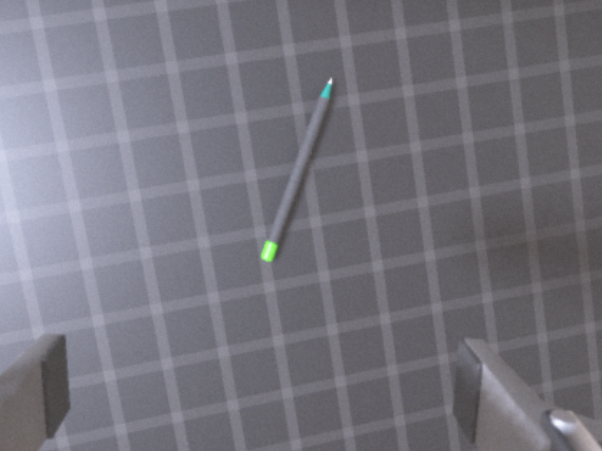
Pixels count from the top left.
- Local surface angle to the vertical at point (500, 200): 90°
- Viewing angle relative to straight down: 13°
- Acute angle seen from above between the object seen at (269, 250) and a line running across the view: 70°
